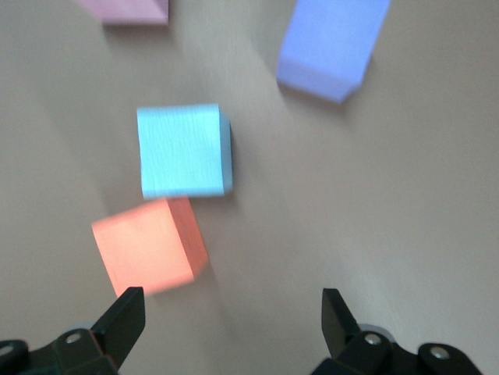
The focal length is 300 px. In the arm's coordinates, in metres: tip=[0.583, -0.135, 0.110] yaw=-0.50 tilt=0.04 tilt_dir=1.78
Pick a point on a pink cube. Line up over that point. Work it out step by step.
Pink cube: pixel (113, 12)
Spot straight below the gripper: (244, 250)
Error right in the image ~ -0.104 m
Error up in the image ~ 0.209 m
Image right, in the arm's axes = (cos(yaw), sin(yaw)) = (cos(-0.50), sin(-0.50)) = (0.878, -0.479)
Image up, in the arm's axes = (-sin(yaw), cos(yaw)) = (0.479, 0.878)
Move = error right * image right + error up * image up = -0.104 * (0.878, -0.479) + 0.209 * (0.479, 0.878) = (0.009, 0.233) m
Target = tip + move = (0.583, -0.135) + (0.009, 0.233) = (0.592, 0.098) m
Length of the move = sqrt(0.009**2 + 0.233**2) = 0.233 m
Lined up before moving (within 0.02 m)? 0.233 >= 0.02, so no
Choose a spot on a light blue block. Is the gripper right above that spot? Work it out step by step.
Light blue block: pixel (331, 35)
Spot straight below the gripper: (244, 250)
Error right in the image ~ 0.067 m
Error up in the image ~ 0.165 m
Image right, in the arm's axes = (cos(yaw), sin(yaw)) = (cos(-0.50), sin(-0.50)) = (0.878, -0.479)
Image up, in the arm's axes = (-sin(yaw), cos(yaw)) = (0.479, 0.878)
Move = error right * image right + error up * image up = 0.067 * (0.878, -0.479) + 0.165 * (0.479, 0.878) = (0.138, 0.113) m
Target = tip + move = (0.583, -0.135) + (0.138, 0.113) = (0.721, -0.022) m
Length of the move = sqrt(0.138**2 + 0.113**2) = 0.178 m
Lined up (within 0.02 m)? 0.178 >= 0.02, so no
